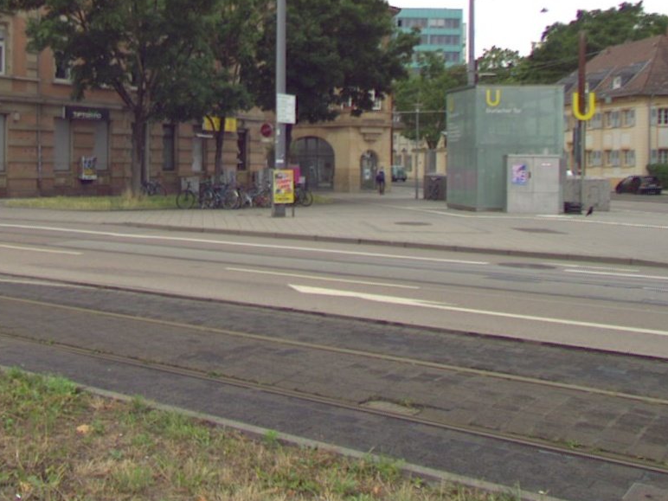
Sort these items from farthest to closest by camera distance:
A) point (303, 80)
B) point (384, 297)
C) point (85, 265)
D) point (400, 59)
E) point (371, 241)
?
point (400, 59) → point (303, 80) → point (371, 241) → point (85, 265) → point (384, 297)

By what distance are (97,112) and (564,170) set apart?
66.4 feet

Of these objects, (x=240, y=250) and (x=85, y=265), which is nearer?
(x=85, y=265)

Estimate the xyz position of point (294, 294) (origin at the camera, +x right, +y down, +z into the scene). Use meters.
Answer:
(-0.48, 0.50, 10.30)

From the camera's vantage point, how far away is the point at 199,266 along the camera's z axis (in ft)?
43.3

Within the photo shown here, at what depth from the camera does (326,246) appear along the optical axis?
60.2 ft

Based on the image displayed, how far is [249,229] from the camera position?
67.7ft

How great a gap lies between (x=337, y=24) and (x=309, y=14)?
129 cm

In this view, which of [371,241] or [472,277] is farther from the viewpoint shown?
[371,241]

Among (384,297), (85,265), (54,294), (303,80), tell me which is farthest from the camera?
(303,80)

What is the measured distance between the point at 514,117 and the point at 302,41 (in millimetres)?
10484

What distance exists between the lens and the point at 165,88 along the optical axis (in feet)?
100

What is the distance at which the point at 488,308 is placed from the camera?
9.99m

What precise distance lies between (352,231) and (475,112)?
36.4ft

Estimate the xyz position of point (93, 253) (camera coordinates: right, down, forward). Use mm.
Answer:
(-4234, 93, 14969)

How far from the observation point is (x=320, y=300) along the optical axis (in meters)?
10.0

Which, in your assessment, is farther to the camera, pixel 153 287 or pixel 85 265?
pixel 85 265

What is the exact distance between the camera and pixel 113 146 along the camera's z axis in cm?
3965

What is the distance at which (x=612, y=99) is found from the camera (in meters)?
77.8

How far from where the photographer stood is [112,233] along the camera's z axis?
19.8 metres

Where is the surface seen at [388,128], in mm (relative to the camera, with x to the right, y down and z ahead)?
(3597, -8106, 60904)

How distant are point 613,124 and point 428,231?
62410mm

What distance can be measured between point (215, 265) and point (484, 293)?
435cm
